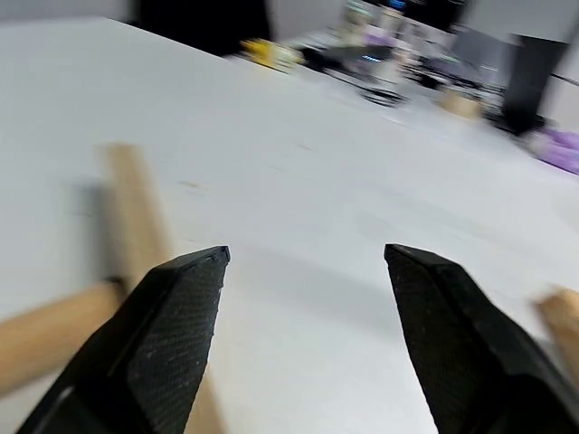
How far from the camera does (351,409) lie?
137mm

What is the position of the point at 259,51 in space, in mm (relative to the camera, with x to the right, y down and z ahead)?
(-81, -373, 562)

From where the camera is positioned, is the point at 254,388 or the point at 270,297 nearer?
the point at 254,388

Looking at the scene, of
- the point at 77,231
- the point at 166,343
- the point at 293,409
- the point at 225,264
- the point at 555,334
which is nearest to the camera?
the point at 166,343

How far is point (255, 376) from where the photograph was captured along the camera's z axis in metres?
0.136

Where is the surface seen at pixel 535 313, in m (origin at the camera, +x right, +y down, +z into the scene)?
(0.195, 0.065, 0.225)

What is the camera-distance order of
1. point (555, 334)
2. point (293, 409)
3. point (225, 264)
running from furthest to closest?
point (555, 334)
point (293, 409)
point (225, 264)

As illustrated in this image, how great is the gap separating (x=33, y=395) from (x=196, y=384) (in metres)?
0.089

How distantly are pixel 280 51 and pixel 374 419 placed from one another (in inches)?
24.72

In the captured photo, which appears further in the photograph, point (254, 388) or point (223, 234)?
point (223, 234)

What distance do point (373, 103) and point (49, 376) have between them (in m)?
0.648

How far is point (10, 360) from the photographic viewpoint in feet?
0.351

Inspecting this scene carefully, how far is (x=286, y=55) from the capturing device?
560mm

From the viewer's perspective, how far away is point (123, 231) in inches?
5.57

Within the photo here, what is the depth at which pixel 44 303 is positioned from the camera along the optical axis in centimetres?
13.4

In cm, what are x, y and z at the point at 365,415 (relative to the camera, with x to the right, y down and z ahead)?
(3.3, 9.0, 13.7)

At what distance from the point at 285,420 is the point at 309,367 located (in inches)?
1.10

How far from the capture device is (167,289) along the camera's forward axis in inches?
2.46

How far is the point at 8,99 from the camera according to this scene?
24.3cm

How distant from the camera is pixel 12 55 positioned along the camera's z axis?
303 mm

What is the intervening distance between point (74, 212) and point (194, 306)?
16.1 cm

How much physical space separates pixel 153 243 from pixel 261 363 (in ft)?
0.273

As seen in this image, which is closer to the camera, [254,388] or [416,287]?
[416,287]
